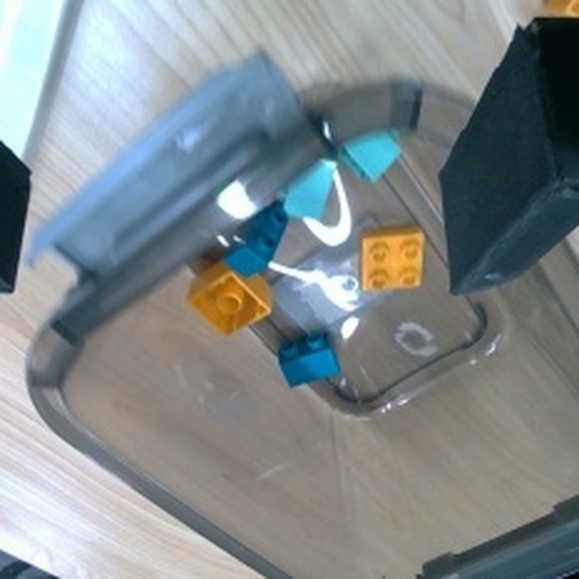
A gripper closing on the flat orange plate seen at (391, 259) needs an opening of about 33 mm.
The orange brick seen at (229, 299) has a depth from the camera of 289 mm.
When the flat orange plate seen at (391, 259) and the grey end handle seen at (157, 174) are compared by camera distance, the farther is the flat orange plate.
